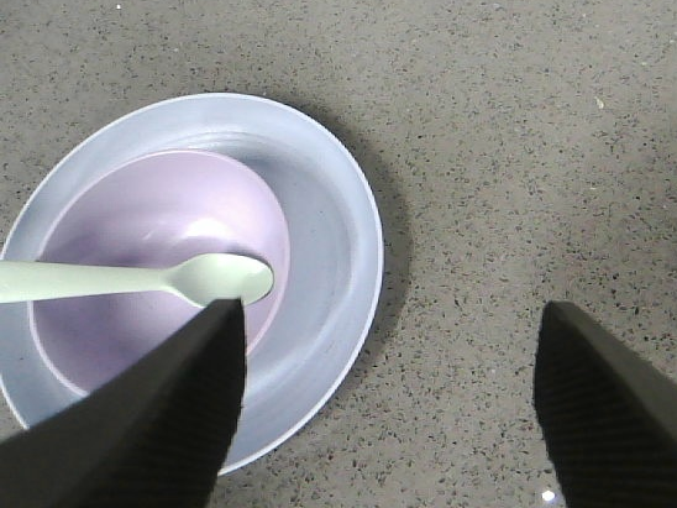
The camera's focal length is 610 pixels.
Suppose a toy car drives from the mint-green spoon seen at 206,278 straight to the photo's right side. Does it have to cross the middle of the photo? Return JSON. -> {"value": "yes"}
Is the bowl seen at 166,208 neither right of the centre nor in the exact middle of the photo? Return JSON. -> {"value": "yes"}
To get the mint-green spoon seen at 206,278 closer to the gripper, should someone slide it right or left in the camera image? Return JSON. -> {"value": "right"}
